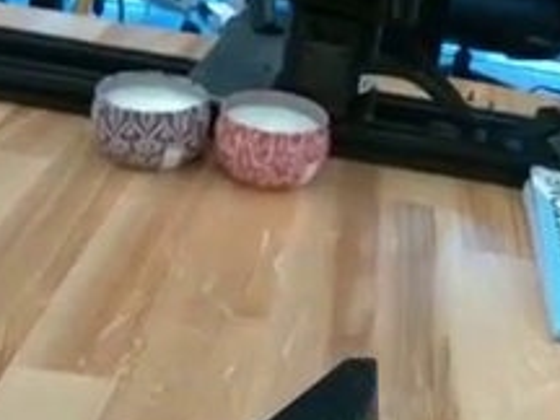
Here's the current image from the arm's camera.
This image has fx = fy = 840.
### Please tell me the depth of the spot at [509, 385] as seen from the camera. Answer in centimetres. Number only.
33.8

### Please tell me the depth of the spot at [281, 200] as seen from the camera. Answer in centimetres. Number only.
46.0

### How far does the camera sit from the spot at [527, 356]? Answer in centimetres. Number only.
35.6

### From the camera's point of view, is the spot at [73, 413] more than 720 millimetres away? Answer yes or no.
no

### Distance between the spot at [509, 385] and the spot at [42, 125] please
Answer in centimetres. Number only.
31.3

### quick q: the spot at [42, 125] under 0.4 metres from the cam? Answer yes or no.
no

